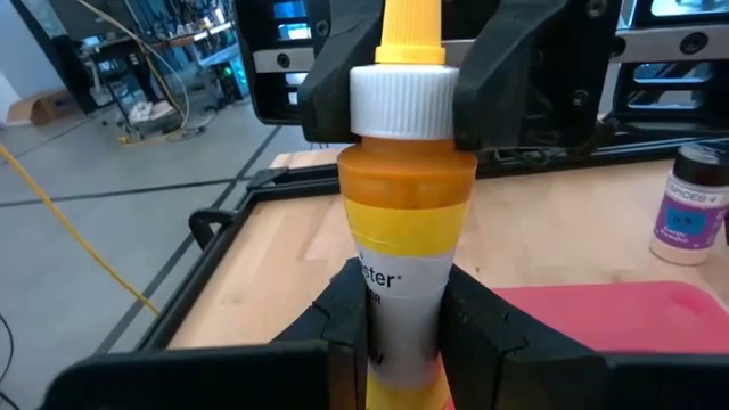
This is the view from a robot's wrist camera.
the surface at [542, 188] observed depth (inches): 19.7
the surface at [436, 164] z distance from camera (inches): 2.8
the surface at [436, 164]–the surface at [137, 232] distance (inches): 109.8
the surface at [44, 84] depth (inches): 197.3
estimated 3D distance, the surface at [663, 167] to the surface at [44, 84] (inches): 268.2
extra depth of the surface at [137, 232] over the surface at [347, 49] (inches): 91.3
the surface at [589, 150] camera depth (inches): 20.1
